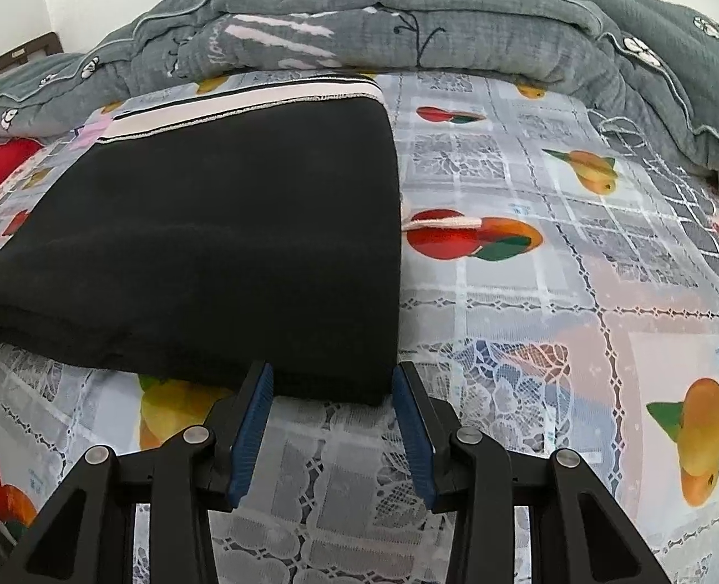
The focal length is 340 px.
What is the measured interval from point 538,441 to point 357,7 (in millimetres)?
521

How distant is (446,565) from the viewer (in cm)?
9.0

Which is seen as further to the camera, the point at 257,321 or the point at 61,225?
the point at 61,225

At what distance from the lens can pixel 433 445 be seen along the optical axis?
7.6cm

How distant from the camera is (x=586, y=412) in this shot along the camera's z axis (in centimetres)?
11.2

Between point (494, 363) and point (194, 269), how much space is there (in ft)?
0.442

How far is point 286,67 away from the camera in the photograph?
42.7cm

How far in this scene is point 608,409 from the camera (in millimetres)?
111

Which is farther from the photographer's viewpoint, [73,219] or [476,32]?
[476,32]

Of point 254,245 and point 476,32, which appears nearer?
point 254,245

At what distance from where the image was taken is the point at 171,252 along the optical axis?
145 millimetres

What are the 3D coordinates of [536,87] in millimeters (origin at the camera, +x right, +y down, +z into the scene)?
(256, -284, 374)

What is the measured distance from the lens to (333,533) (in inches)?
3.87

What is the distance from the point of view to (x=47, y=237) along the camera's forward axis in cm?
16.8

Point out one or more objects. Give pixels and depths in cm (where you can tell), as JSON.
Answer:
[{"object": "rumpled grey quilt", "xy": [383, 28], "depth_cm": 35.6}, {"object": "white cord", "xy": [439, 223]}, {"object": "fruit-printed grid sheet", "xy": [577, 293], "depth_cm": 15.1}]

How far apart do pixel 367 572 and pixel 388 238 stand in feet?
0.441

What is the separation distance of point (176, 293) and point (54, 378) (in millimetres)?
102

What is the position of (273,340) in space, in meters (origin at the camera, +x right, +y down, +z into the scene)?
(-0.032, 0.018, 0.125)
